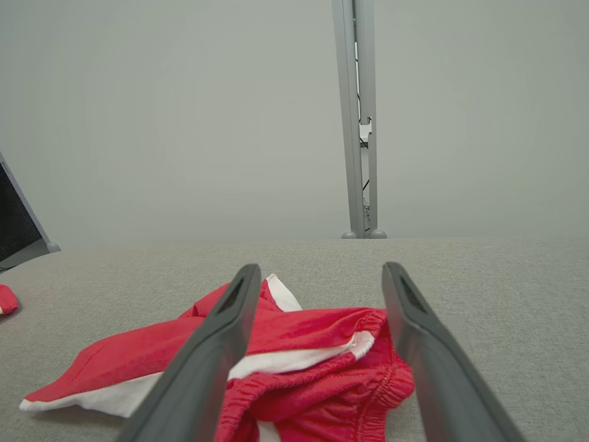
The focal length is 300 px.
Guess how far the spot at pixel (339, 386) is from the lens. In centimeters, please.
16.2 centimeters
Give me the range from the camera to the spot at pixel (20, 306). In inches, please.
16.0 inches
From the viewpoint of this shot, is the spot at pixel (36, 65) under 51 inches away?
yes
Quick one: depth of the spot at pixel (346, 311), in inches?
8.3 inches
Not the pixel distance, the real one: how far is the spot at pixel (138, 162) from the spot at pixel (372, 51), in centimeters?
61.8 centimeters
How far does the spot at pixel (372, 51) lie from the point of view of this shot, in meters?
0.597 meters
